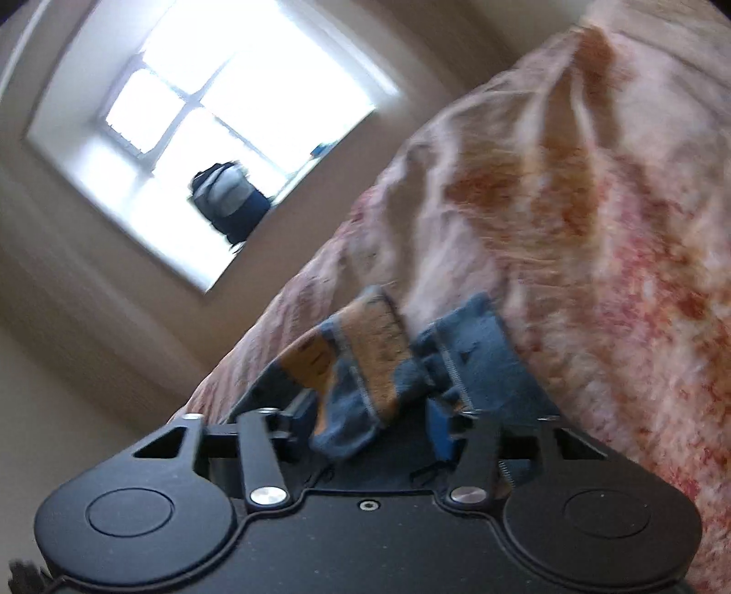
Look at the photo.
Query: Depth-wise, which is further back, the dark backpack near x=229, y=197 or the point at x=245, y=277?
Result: point at x=245, y=277
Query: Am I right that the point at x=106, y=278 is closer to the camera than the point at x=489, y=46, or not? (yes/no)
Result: no
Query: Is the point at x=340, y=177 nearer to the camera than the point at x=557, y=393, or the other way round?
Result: point at x=557, y=393
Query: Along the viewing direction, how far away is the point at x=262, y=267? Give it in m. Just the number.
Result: 1.74
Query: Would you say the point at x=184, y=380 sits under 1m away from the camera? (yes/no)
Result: no
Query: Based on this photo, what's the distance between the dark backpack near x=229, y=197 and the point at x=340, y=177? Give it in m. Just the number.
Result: 0.56
